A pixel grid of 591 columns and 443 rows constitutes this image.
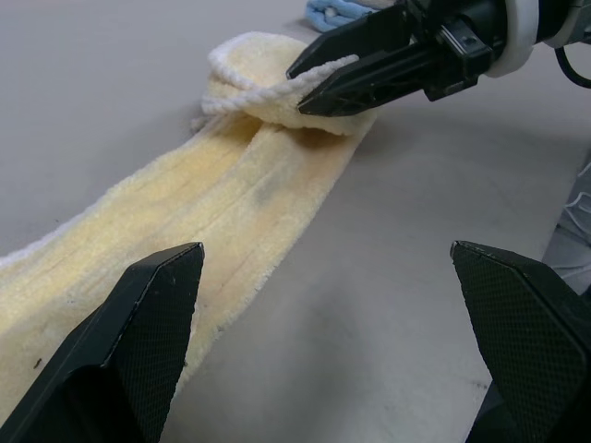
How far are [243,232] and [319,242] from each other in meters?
0.045

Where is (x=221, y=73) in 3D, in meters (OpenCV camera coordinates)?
(-0.046, -0.092, 0.221)

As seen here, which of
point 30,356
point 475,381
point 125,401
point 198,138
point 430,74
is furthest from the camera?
point 198,138

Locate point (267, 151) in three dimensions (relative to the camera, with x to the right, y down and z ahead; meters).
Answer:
(-0.017, -0.041, 0.211)

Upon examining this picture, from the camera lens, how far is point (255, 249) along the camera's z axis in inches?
6.71

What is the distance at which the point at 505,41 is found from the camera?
175 millimetres

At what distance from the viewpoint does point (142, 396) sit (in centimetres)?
6.5

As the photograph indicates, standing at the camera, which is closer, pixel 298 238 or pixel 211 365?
pixel 211 365

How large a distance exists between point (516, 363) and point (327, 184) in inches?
6.26

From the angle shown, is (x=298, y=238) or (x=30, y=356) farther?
(x=298, y=238)

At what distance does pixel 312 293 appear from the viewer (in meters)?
0.172

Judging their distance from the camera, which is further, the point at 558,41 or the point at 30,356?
the point at 558,41

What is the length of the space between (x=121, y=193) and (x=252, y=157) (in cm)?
7.1

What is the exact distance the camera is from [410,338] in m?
0.160

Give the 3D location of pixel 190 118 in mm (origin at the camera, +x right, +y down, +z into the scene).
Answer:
(-78, -78, 270)

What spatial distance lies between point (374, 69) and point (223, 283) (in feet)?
0.418

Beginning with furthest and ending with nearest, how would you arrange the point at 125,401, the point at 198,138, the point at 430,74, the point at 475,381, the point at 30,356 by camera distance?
1. the point at 198,138
2. the point at 430,74
3. the point at 475,381
4. the point at 30,356
5. the point at 125,401

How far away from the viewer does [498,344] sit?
0.080 meters

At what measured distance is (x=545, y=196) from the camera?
24.0 cm

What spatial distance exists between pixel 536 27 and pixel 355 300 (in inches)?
6.17

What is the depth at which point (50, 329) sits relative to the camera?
118mm

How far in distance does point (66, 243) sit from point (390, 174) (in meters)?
0.185

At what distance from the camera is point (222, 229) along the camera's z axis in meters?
0.165
